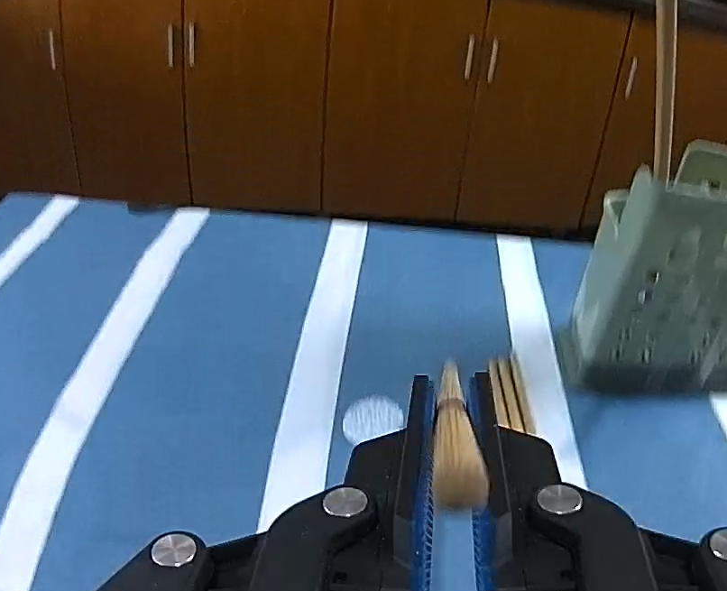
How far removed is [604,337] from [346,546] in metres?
0.254

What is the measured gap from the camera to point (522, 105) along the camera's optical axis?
1335 mm

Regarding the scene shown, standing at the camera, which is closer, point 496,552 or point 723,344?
point 496,552

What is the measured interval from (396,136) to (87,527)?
4.301 feet

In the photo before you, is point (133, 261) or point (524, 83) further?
point (524, 83)

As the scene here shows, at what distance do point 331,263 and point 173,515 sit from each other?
21.8 cm

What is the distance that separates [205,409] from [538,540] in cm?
24.8

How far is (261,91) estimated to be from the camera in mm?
1339

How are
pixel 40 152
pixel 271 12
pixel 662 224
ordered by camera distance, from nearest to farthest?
pixel 662 224
pixel 271 12
pixel 40 152

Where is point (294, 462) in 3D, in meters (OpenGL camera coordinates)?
(-0.036, -0.083, -0.269)

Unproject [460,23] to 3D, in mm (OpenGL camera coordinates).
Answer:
(218, 653, -1214)

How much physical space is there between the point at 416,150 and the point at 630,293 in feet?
4.024

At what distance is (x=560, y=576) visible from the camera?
0.064m

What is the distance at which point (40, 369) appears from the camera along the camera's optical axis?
298mm

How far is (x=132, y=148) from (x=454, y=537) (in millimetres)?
1481

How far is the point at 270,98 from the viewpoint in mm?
1352

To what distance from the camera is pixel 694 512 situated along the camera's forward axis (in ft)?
0.787

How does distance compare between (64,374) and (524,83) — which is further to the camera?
(524,83)

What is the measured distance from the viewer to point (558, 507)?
0.072 meters

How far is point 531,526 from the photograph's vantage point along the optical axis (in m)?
0.073

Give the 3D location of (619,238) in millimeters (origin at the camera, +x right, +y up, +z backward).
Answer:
(130, 28, -262)

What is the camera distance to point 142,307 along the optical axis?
350mm

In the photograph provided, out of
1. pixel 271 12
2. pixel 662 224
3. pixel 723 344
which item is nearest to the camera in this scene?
pixel 662 224
